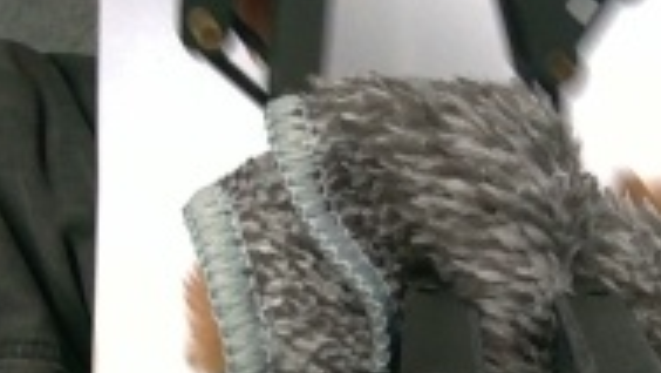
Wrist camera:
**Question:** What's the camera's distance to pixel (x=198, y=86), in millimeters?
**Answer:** roughly 280 millimeters

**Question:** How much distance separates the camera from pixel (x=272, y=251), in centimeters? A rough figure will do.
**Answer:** roughly 11 centimeters

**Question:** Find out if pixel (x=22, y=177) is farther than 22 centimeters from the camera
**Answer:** yes

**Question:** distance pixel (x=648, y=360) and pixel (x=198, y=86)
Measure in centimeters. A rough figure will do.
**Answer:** roughly 23 centimeters

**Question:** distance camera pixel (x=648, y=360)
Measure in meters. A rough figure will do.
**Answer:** roughly 0.08 meters

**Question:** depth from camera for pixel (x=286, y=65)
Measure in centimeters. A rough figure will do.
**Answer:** roughly 15 centimeters

